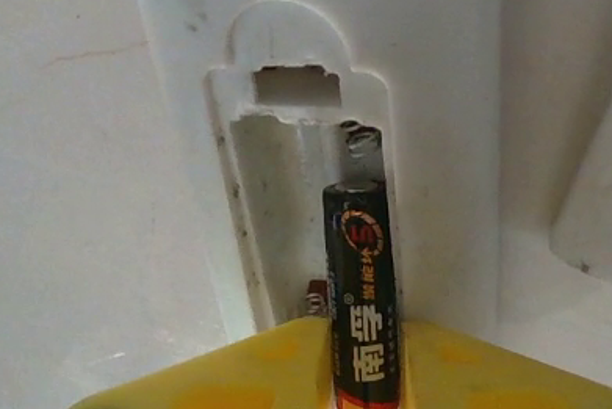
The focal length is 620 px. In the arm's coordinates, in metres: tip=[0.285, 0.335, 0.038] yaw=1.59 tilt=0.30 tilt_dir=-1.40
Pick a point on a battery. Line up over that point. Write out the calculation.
Battery: at (357, 224)
Where the gripper would land: (368, 347)
Error right in the image ≈ -0.003 m
Error up in the image ≈ 0.022 m
Image right, in the arm's axes = (cos(yaw), sin(yaw)) = (cos(1.59), sin(1.59)) = (-0.019, 1.000)
Image up, in the arm's axes = (-sin(yaw), cos(yaw)) = (-1.000, -0.019)
Move = error right · image right + error up · image up = -0.003 · (-0.019, 1.000) + 0.022 · (-1.000, -0.019) = (-0.022, -0.003) m
Goal = tip + move = (0.285, 0.335) + (-0.022, -0.003) = (0.263, 0.332) m
Distance to move = √((-0.022)² + (-0.003)²) = 0.022 m
Lined up before the move (within 0.02 m)? 0.022 ≥ 0.02, so no
